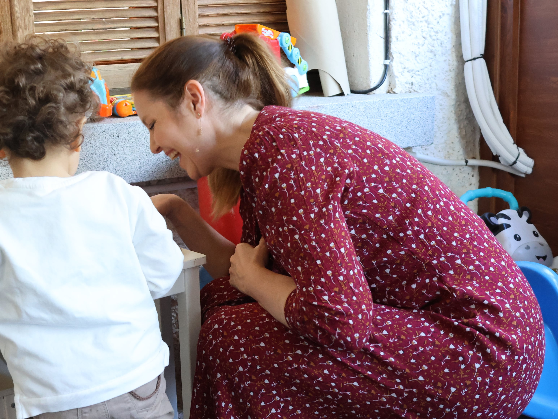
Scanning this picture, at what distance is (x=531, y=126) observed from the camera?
2.38 metres

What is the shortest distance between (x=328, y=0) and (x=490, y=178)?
81cm

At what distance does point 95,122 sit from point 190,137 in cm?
53

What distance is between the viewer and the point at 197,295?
4.53 ft

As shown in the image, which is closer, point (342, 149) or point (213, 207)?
point (342, 149)

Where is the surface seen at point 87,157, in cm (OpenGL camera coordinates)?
(-44, 12, -173)

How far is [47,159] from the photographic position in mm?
1098

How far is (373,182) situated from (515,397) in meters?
0.43

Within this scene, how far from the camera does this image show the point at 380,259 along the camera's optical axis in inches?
49.3

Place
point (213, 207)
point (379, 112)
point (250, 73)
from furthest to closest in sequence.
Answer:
point (379, 112) > point (213, 207) > point (250, 73)

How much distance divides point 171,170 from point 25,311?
0.87 meters

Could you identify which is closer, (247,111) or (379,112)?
(247,111)

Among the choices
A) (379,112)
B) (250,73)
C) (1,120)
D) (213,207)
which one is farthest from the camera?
(379,112)

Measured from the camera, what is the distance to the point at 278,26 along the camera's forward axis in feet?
7.79

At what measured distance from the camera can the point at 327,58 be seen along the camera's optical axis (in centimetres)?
223

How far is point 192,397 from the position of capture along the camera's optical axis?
136 centimetres

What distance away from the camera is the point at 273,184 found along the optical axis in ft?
3.81

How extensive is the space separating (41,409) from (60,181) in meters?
0.33

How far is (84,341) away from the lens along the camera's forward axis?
3.55 ft

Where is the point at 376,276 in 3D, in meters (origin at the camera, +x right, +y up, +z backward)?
(0.16, -0.11, -1.28)

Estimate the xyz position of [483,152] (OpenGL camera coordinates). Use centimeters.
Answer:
(66, 18, -252)

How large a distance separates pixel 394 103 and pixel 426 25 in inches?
12.6

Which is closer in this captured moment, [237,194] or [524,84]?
[237,194]
